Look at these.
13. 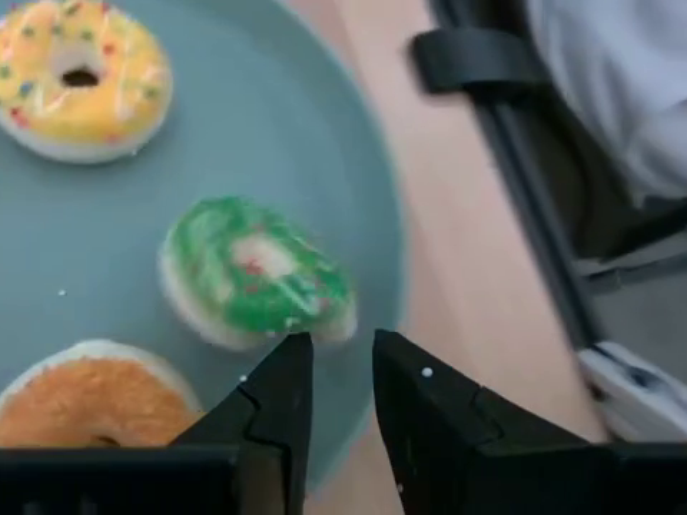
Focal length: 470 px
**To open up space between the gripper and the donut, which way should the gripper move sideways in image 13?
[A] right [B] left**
[A]

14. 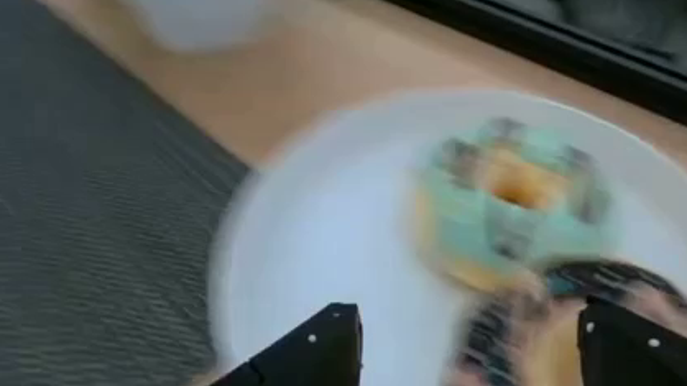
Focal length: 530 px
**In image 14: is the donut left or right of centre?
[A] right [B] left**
[A]

